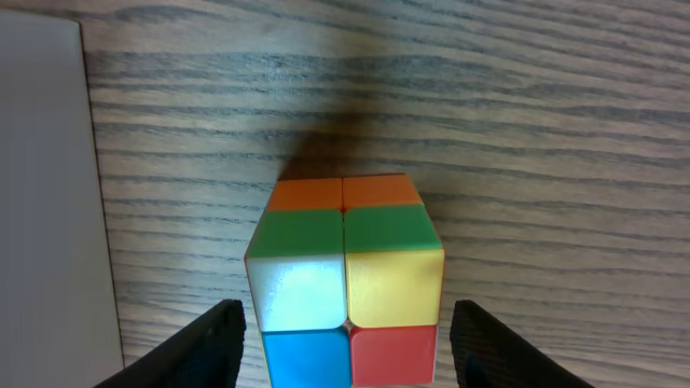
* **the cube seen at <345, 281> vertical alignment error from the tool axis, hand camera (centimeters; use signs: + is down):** -1.6
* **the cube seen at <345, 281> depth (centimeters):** 8.5
